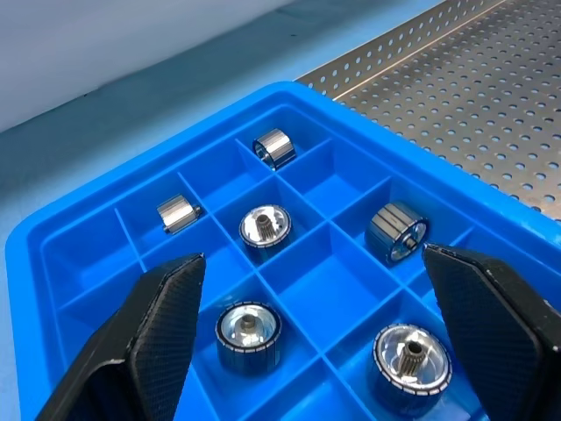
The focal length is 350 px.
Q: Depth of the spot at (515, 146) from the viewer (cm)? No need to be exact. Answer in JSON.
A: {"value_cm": 27}
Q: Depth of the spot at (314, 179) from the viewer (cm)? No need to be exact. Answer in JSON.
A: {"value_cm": 26}
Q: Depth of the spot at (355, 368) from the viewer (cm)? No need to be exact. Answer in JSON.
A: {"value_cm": 18}
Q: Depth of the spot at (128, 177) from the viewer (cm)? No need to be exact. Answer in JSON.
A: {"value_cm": 23}
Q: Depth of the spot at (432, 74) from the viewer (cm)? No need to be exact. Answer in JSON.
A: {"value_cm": 35}
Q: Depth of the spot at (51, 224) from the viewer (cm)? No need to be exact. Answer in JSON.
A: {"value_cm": 22}
